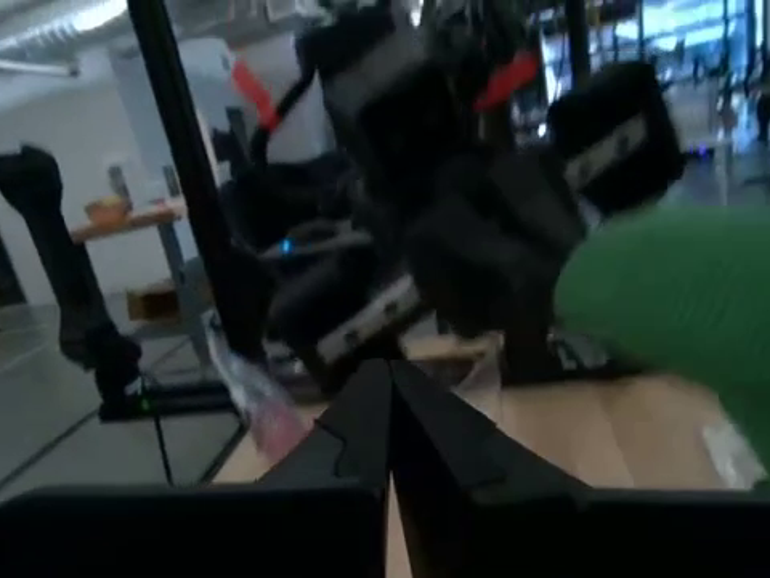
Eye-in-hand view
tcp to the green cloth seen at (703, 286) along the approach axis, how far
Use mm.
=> The green cloth seen at (703, 286) is 11 mm ahead.
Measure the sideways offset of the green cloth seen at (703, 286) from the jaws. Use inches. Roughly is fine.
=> Around 3 in right.
